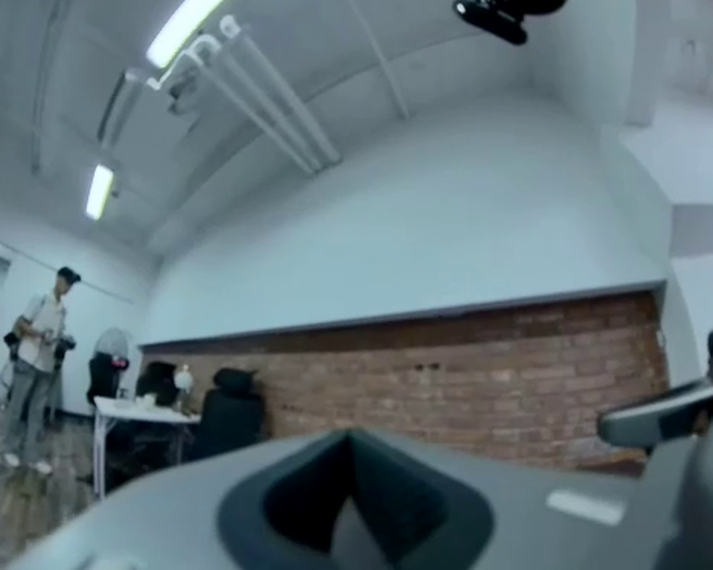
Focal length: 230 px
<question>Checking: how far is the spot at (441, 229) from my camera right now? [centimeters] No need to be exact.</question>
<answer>105cm from the camera.</answer>
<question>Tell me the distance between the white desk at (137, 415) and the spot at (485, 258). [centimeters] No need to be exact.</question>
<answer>About 210cm apart.</answer>
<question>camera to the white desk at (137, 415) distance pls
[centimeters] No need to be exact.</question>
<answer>Somewhere near 93cm.</answer>
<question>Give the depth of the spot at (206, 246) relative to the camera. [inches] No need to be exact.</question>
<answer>93in from the camera.</answer>
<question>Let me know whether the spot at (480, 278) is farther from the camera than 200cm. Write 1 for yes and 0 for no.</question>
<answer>0</answer>
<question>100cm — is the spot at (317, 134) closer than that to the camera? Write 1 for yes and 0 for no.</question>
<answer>0</answer>
